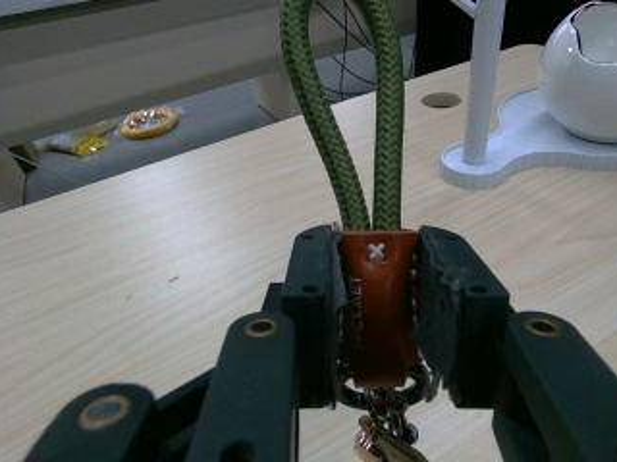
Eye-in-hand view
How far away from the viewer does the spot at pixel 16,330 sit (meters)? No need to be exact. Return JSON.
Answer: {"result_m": 0.31}
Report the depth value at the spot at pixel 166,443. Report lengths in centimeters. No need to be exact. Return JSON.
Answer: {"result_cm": 7}
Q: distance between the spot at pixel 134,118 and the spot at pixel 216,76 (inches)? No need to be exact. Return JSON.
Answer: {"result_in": 39}
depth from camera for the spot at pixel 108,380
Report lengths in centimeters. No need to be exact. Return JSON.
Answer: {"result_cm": 26}
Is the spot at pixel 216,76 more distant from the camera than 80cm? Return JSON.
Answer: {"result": true}
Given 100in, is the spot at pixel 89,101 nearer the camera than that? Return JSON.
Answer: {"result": true}
